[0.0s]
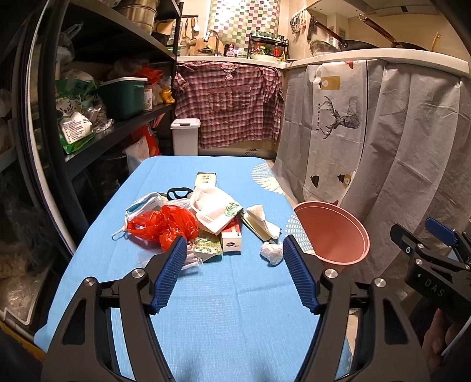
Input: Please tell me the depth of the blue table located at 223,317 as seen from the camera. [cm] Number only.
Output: 20
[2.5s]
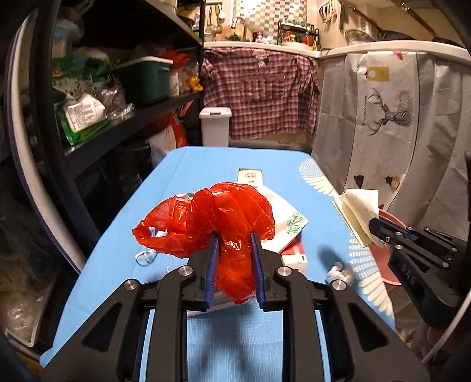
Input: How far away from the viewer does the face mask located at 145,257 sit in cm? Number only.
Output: 23
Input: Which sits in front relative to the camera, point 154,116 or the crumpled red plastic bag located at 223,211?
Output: crumpled red plastic bag located at 223,211
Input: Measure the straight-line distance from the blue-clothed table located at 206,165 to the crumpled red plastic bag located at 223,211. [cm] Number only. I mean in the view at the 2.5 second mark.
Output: 39
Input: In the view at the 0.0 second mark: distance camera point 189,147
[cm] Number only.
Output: 118
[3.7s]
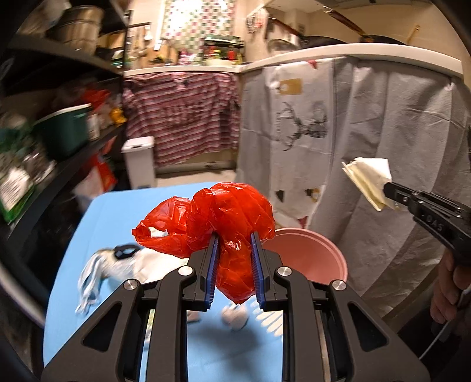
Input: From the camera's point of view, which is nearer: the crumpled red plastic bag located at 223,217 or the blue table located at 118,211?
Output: crumpled red plastic bag
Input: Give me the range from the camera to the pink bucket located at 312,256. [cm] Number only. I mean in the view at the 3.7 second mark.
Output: 49
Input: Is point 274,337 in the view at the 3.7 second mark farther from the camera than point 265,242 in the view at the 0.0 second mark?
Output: No
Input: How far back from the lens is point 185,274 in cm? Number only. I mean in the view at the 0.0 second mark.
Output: 26
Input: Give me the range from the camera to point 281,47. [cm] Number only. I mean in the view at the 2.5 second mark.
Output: 92
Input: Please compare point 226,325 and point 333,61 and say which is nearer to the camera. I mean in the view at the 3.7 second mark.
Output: point 226,325
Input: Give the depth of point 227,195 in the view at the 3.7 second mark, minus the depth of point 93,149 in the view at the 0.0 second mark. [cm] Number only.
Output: -21
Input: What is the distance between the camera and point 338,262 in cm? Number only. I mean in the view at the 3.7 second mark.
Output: 40
